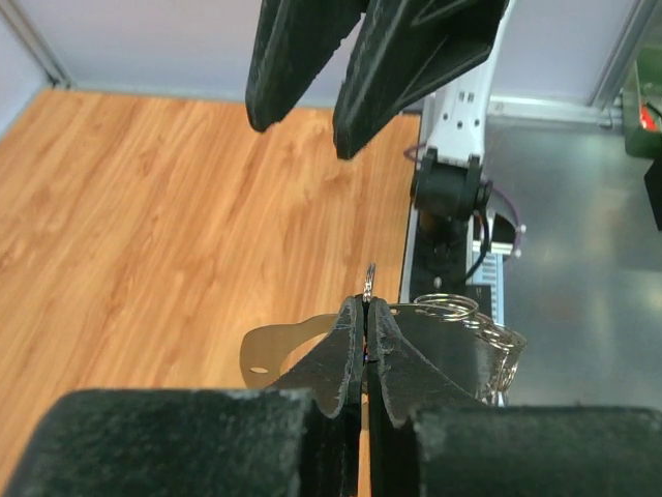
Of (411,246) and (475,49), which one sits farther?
(411,246)

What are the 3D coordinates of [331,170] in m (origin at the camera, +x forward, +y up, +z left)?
(0.700, 0.121, -0.002)

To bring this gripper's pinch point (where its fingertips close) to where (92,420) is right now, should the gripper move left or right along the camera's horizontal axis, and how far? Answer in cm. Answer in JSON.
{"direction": "left", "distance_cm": 2.9}

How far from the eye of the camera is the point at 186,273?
2.033 ft

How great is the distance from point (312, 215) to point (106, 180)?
1.118ft

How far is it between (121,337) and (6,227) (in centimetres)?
28.5

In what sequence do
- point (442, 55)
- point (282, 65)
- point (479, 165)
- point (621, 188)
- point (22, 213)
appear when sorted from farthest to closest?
point (22, 213)
point (621, 188)
point (479, 165)
point (442, 55)
point (282, 65)

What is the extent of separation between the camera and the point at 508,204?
2.047 feet

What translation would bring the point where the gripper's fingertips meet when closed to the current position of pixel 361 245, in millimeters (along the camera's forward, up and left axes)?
(468, 22, -31)

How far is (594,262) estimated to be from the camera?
1.844ft

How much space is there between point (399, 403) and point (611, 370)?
0.535m

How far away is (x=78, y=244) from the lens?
0.665 m

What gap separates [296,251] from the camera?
62.3 cm

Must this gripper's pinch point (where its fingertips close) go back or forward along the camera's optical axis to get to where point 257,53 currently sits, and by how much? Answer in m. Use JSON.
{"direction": "back", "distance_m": 0.029}

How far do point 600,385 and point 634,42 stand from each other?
0.509 meters

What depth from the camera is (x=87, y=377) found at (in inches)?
21.81

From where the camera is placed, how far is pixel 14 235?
27.01 inches

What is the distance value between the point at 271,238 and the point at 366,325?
531mm

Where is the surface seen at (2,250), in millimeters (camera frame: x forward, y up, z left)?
(674, -2, 465)

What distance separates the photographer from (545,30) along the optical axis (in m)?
0.648

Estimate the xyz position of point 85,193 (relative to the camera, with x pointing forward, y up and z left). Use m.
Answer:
(0.721, 0.085, 0.376)

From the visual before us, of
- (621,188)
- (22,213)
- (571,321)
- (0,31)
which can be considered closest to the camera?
(571,321)

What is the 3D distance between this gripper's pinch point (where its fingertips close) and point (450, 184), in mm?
368

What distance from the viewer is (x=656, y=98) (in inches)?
27.61

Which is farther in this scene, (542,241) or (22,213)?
(22,213)

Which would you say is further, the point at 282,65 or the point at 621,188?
the point at 621,188

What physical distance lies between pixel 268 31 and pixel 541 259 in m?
0.548
